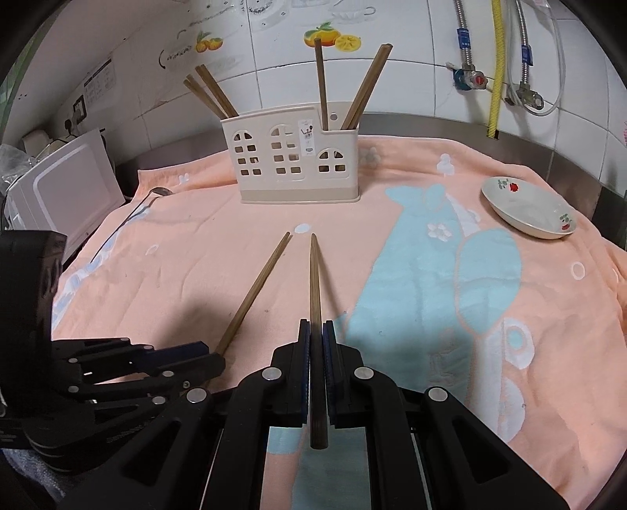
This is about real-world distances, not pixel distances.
direct distance the spot at pixel (444, 271)–the spot at pixel (271, 254) ... 18.6 cm
the spot at pixel (397, 260) distance from lens ... 23.8 cm
farther item, the spot at pixel (271, 254) vs the spot at pixel (444, 271) ... the spot at pixel (271, 254)
sensor-to-spot at pixel (414, 83) distance ... 31.0 cm
